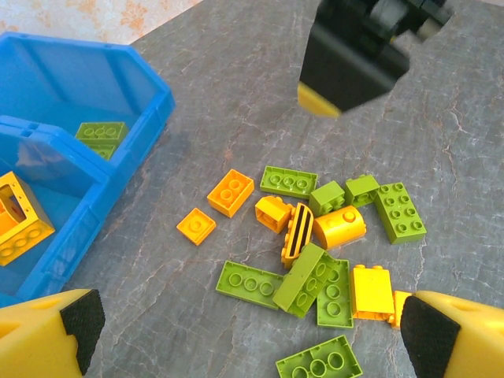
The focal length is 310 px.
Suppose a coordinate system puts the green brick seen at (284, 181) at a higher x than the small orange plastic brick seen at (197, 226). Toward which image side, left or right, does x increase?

right

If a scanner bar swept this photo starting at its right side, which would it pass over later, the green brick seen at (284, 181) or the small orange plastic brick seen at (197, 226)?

the small orange plastic brick

